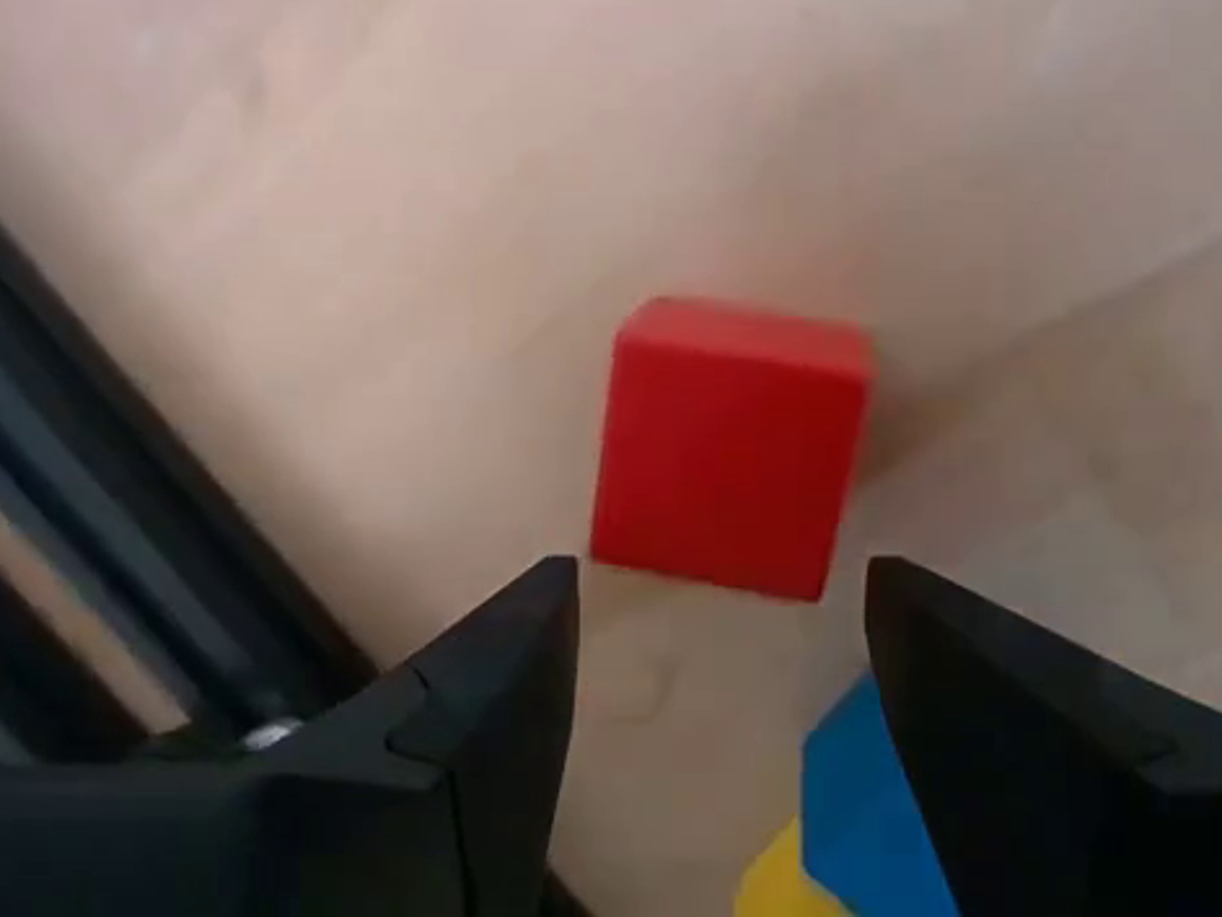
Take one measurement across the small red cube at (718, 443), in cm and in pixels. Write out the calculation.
Physical size ≈ 2.9 cm
Endpoints: (604, 423), (853, 468)
Size in the image = sqrt((853 - 604)^2 + (468 - 423)^2) = 253 px
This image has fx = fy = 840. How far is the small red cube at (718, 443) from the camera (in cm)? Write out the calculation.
Depth = focal length * physical size / size in the image = 840 * 2.9 / 253 = 9.6 cm
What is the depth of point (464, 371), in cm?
13.1
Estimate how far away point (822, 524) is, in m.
0.098
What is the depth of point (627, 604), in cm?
13.9
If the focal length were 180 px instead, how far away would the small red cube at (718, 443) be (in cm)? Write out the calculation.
Depth = focal length * physical size / size in the image = 180 * 2.9 / 253 = 2.1 cm
